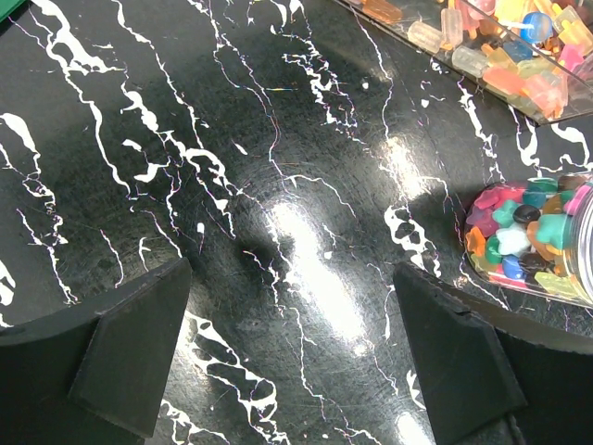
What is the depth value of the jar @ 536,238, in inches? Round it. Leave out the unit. 9
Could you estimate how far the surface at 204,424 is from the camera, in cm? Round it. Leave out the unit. 24
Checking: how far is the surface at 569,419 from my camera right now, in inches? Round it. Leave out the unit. 2
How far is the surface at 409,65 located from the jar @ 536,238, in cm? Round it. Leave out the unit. 15
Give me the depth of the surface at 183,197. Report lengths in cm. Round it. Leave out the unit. 24
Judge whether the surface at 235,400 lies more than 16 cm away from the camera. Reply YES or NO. YES
